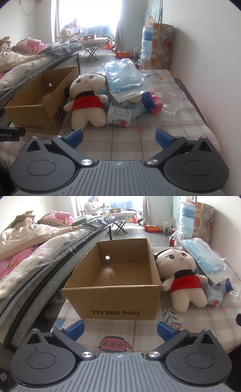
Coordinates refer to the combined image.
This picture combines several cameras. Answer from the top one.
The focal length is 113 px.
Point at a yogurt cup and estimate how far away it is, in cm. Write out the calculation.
Location: (119, 116)
Opposite edges: (107, 113), (131, 118)
Apparent size = sqrt((131 - 107)^2 + (118 - 113)^2) = 25 px
Physical size: about 6.0 cm
Depth = focal length * physical size / apparent size = 113 * 6.0 / 25 = 27.1 cm
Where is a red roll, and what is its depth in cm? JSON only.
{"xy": [157, 104], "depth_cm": 34.1}
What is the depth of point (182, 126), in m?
0.31
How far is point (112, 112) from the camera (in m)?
0.29
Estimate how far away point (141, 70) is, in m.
0.64
